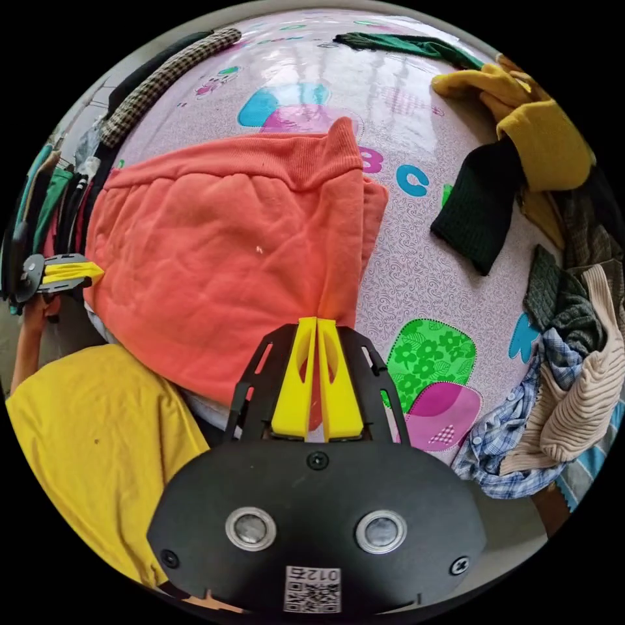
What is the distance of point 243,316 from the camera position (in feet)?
0.545

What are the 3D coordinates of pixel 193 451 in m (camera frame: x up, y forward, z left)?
(-0.192, 0.186, 0.174)

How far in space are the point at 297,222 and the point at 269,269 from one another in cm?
5.1

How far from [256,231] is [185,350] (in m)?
0.143

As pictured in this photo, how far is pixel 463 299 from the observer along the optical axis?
7.27 inches

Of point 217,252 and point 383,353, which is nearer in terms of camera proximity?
point 217,252

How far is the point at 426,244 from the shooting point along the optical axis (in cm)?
18.0

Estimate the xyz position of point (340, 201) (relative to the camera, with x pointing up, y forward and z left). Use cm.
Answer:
(9.8, 13.5, -2.3)

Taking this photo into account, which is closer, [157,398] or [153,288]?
[153,288]

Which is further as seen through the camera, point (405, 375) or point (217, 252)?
point (405, 375)

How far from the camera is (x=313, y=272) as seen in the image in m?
0.164

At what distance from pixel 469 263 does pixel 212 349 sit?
0.318 m

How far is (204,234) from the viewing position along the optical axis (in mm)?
147

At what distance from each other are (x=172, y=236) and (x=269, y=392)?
0.191 metres

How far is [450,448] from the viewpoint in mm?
216

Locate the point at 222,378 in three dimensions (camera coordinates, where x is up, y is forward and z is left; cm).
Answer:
(-6.4, 17.3, 9.7)

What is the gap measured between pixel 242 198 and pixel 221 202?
0.071ft

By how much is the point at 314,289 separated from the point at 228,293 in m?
0.082

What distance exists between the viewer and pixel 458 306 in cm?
18.7

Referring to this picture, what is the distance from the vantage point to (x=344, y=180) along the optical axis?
0.129 m

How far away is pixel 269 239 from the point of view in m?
0.156
